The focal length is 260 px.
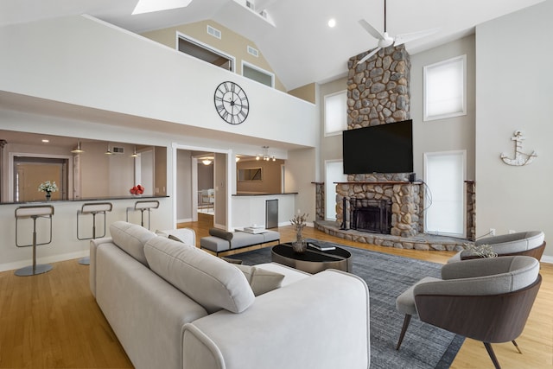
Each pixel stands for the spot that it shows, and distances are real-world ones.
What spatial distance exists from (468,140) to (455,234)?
6.54 ft

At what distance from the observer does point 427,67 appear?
585 cm

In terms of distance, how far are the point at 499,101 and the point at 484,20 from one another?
159 cm

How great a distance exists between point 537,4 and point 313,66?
14.6 feet

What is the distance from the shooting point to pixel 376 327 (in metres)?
2.38

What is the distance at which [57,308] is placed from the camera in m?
2.70

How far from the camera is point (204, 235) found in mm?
6379

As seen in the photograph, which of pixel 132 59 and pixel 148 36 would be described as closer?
pixel 132 59

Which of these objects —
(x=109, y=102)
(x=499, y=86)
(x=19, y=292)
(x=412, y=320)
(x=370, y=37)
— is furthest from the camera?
(x=370, y=37)

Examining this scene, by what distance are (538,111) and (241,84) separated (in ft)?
18.1

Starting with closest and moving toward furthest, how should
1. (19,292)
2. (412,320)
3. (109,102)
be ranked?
(412,320)
(19,292)
(109,102)

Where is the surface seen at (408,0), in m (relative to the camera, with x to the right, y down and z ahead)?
(2.56, -3.57, 5.02)

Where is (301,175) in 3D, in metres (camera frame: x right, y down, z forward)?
(0.79, -0.28, 8.26)

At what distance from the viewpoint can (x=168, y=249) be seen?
1.71 metres

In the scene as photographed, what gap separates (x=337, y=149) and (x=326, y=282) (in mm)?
6290

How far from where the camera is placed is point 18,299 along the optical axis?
9.51 ft

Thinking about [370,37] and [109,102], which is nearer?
[109,102]

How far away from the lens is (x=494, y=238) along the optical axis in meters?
3.19

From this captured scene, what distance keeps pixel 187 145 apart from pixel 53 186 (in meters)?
2.58

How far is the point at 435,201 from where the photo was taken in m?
5.77

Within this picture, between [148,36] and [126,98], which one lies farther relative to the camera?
[148,36]

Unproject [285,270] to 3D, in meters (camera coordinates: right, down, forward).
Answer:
(0.09, 0.84, 2.51)

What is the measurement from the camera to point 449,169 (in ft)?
18.3
